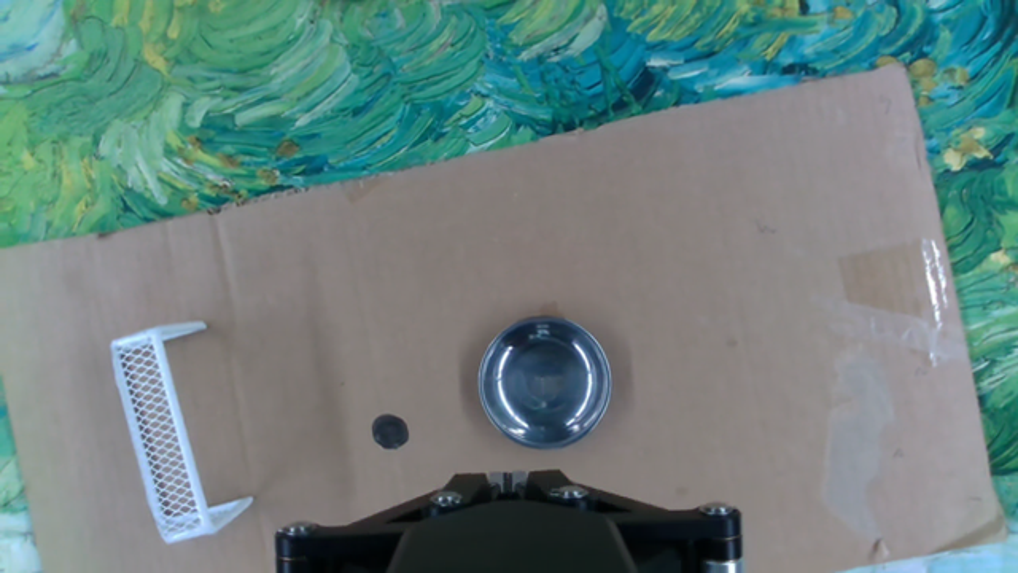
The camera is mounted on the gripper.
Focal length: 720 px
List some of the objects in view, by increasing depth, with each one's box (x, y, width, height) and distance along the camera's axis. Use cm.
- white mesh rack: [111, 322, 142, 221], 38.8 cm
- silver metal bowl: [479, 317, 133, 132], 42.6 cm

